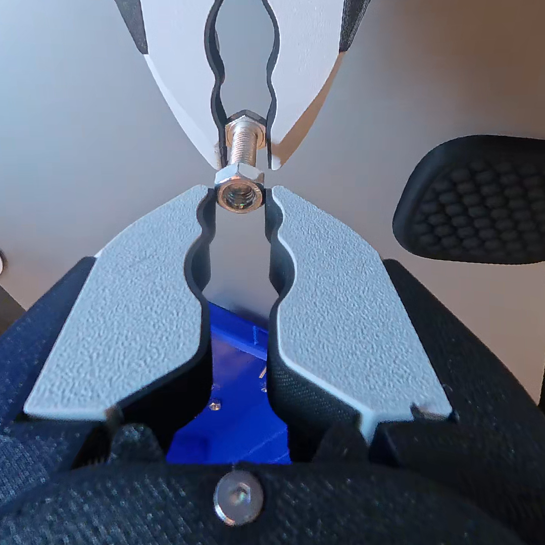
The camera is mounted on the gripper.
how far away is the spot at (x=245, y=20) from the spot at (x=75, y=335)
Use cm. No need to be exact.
26 centimeters
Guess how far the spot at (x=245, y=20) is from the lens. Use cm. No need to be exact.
26 centimeters
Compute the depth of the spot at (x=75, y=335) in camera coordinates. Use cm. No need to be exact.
8 centimeters
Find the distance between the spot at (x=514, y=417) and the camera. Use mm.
70 millimeters
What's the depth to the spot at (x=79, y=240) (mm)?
374 millimeters
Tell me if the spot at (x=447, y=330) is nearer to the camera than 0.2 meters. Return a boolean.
true
